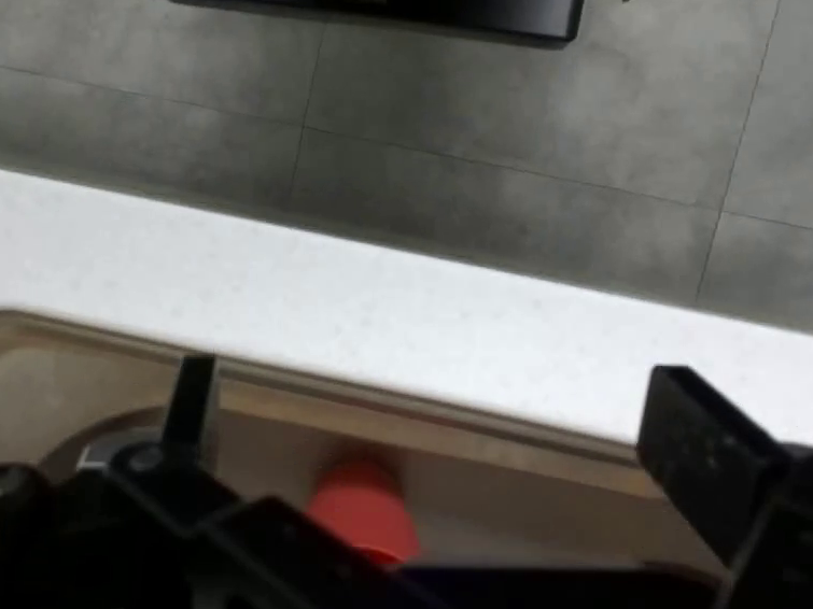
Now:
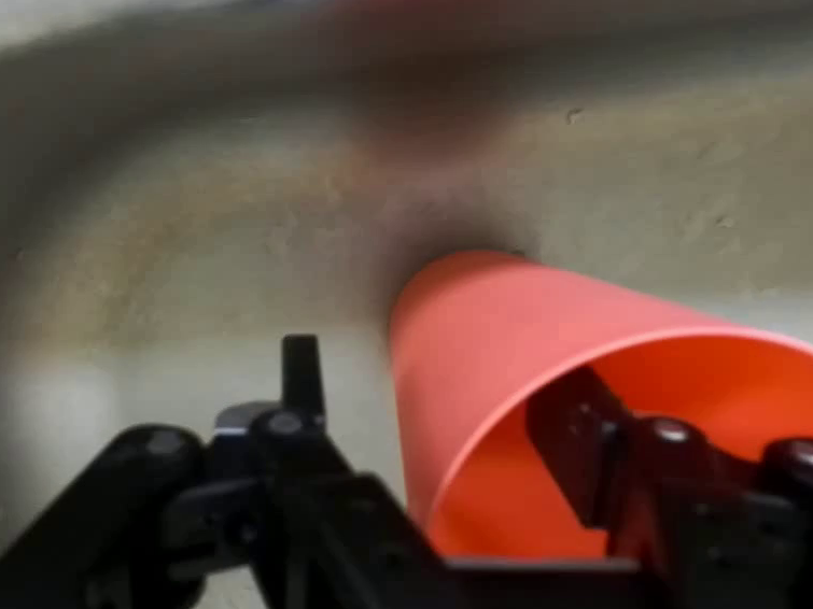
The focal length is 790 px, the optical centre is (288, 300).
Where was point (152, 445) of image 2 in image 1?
on the gripper
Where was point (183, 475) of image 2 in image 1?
on the gripper
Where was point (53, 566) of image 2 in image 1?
on the gripper
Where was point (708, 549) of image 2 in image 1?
on the gripper
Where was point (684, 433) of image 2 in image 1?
on the gripper
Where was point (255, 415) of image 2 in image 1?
on the gripper
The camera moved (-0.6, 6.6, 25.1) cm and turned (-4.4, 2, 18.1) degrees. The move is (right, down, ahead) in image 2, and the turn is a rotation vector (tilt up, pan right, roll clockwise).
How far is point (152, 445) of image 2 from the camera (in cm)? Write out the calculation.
Same point in image 1: it moves with the camera, so can't triangulate
Depth: about 11.6 cm
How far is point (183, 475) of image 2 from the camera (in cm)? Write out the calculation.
Same point in image 1: it moves with the camera, so can't triangulate
Depth: about 11.2 cm
